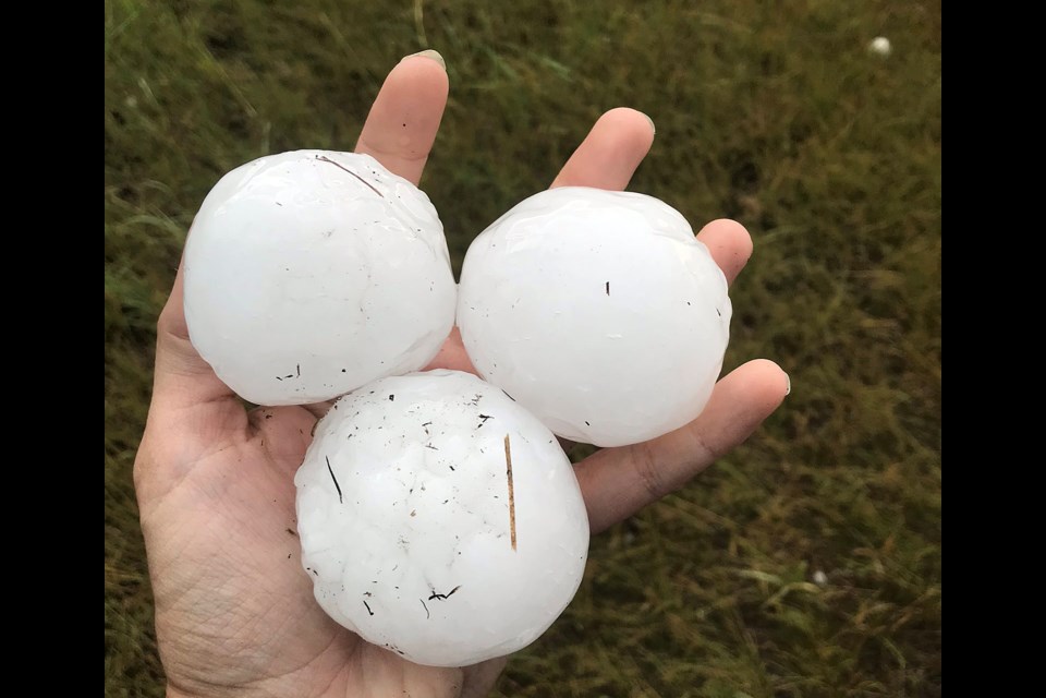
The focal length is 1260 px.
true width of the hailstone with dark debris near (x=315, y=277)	2.2 inches.
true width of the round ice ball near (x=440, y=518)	2.6 inches.
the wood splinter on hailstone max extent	1.0 inches.
